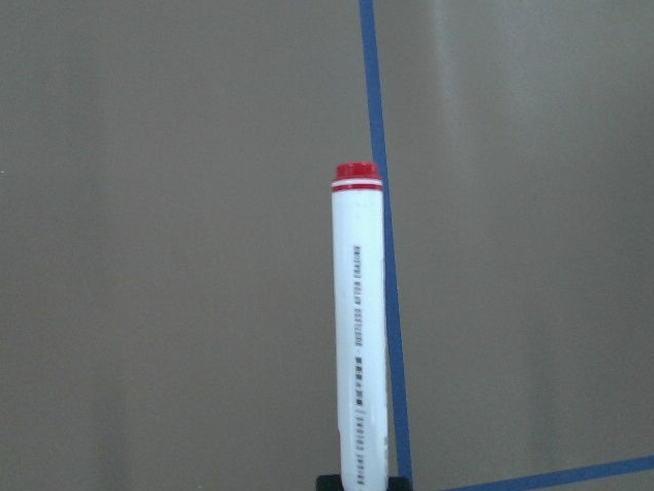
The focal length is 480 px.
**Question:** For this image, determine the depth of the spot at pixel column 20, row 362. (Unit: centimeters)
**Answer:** 30.1 centimeters.

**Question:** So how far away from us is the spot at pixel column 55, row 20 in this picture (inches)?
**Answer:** 12.5 inches.

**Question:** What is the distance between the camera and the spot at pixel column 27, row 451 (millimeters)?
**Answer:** 298 millimeters.

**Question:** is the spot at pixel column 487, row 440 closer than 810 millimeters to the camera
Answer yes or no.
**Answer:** Yes.

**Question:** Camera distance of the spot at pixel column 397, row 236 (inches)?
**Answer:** 13.6 inches.

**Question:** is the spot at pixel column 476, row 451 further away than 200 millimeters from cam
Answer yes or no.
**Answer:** Yes.

